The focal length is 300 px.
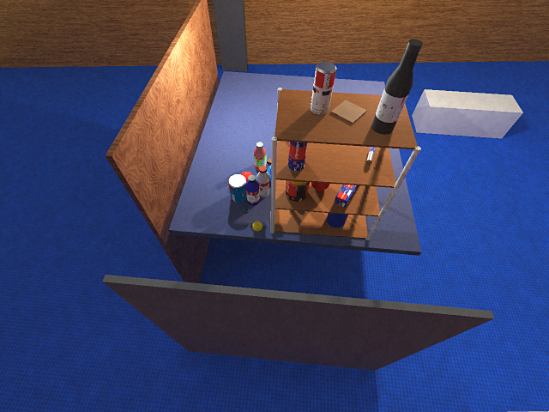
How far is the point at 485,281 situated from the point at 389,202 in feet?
4.738

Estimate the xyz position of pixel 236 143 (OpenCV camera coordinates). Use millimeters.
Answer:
(-192, -313, 1489)

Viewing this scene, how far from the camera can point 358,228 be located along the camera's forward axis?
3.944 feet

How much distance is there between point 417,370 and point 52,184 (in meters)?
2.817

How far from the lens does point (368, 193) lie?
3.618 feet

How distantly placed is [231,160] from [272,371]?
1.136 m

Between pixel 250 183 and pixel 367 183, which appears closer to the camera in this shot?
pixel 367 183

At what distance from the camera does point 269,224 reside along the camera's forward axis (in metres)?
1.215

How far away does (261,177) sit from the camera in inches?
47.05

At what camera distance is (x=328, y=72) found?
74.8 cm

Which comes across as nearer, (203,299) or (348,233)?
(203,299)

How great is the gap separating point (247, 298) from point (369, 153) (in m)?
0.600

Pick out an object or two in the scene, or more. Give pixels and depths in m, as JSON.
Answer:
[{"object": "can", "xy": [238, 188], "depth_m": 1.189}, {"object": "bottle", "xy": [263, 181], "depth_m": 1.205}]

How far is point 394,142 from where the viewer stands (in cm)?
79.5

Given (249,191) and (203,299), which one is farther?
(249,191)

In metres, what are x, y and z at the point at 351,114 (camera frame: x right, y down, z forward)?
(0.222, -0.264, 0.855)

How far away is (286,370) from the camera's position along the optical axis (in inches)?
62.79

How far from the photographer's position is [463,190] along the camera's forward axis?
233.7cm
